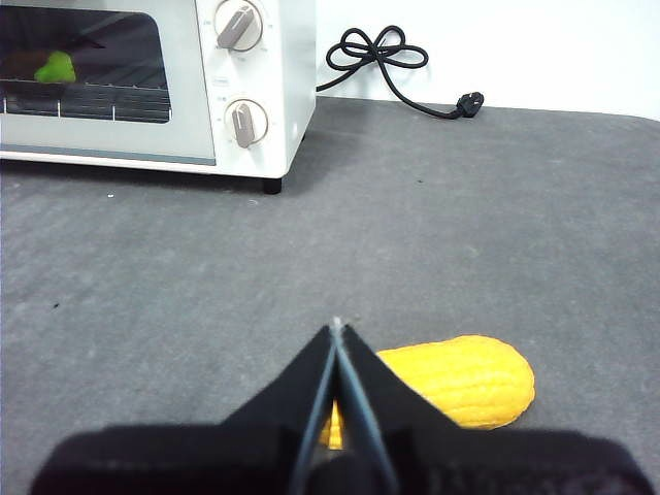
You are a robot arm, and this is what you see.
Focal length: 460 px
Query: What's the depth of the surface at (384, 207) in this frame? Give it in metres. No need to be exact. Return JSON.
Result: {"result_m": 0.44}
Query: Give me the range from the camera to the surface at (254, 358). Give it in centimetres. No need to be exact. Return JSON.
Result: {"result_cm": 28}
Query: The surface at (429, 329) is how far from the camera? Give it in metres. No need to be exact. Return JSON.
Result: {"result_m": 0.31}
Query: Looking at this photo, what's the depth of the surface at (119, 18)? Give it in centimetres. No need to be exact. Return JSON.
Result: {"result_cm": 35}
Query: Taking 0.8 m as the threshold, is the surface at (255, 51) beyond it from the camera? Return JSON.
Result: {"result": false}
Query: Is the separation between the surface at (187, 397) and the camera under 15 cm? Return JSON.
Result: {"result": false}
